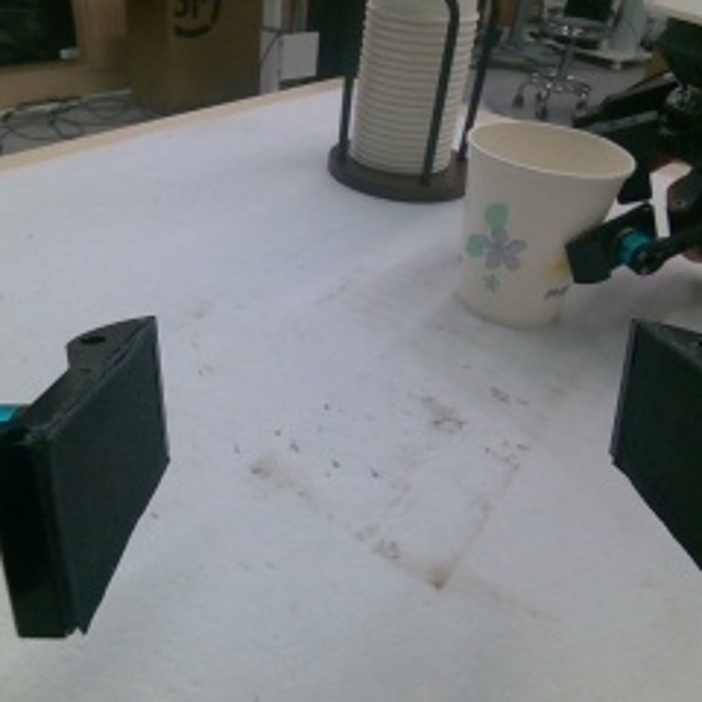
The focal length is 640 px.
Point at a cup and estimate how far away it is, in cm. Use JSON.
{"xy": [563, 194], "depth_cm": 26.5}
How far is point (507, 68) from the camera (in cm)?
368.0
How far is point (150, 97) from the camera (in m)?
2.670
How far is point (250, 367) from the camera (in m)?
0.265
